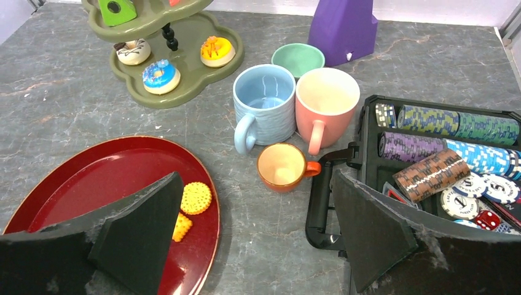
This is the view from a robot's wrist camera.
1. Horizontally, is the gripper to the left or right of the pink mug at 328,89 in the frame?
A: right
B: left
B
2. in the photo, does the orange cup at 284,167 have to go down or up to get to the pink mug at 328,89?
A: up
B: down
A
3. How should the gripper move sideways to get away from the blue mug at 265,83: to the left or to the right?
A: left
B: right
A
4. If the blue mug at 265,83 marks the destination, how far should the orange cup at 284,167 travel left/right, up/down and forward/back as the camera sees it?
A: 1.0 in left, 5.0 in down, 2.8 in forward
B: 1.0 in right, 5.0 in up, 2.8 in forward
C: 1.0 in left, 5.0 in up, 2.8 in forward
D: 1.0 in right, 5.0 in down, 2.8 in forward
C
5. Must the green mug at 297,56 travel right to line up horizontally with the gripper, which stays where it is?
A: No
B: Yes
A
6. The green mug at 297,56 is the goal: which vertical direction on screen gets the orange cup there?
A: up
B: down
A
